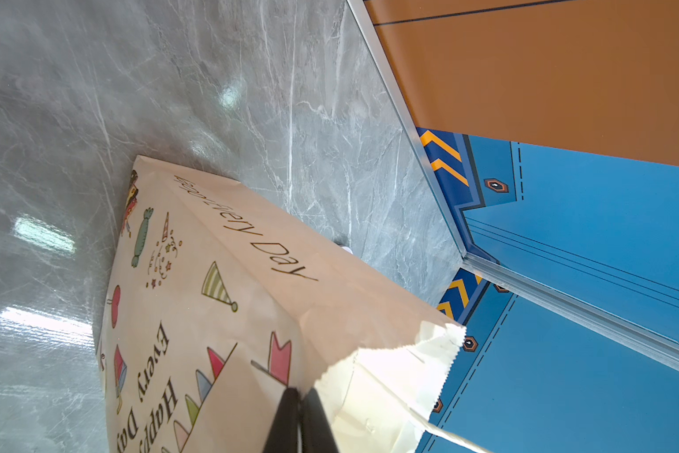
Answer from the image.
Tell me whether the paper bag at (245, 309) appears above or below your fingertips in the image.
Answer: above
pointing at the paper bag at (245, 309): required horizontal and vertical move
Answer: 2.2 centimeters left; 1.4 centimeters up
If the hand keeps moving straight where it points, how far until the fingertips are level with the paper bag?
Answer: 2.6 centimeters
